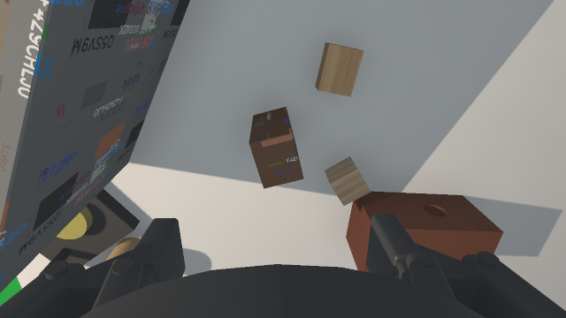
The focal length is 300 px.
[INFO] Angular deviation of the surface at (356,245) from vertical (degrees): 0
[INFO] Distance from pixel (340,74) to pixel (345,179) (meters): 0.095
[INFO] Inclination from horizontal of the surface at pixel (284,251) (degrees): 0
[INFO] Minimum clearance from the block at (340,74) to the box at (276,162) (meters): 0.032
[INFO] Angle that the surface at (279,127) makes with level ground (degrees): 90
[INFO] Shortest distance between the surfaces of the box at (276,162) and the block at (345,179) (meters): 0.042
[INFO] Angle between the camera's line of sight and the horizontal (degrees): 65
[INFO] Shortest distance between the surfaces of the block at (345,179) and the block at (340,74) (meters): 0.065
